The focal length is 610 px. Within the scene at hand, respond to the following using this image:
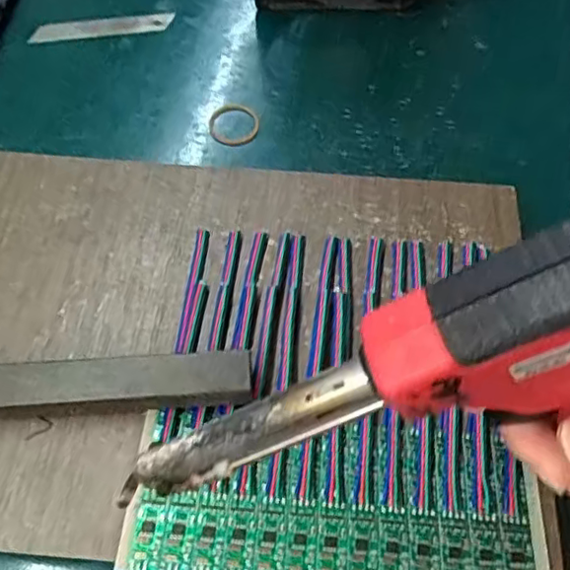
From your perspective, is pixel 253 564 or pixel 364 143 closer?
pixel 253 564

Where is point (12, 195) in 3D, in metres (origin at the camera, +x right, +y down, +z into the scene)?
(-0.146, -0.048, 0.326)

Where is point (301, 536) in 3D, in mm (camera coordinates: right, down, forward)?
(6, 99, 239)

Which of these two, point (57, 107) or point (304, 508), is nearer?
point (304, 508)

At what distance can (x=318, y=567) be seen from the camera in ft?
0.77

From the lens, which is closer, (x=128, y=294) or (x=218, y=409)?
(x=218, y=409)

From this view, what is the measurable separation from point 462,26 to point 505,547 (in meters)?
0.36

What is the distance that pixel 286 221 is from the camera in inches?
12.45

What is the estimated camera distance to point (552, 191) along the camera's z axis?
36.8 cm

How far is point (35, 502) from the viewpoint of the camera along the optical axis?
24.9cm

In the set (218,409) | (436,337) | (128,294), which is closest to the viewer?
(436,337)

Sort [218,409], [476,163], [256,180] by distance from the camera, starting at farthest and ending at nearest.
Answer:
[476,163] → [256,180] → [218,409]

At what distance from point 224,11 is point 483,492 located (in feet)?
1.20

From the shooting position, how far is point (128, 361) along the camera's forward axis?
25.8 cm

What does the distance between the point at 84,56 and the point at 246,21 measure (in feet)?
0.38

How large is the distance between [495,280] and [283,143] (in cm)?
25.3

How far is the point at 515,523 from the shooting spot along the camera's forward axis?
0.24 m

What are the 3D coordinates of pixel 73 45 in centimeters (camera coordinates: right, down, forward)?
(-14.7, -16.6, 42.3)

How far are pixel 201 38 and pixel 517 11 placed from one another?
233 mm

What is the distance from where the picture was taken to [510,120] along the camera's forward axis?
0.40 metres

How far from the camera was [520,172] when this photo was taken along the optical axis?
0.38 metres

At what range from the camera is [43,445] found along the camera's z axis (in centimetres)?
26.0

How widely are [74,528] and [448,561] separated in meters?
0.15
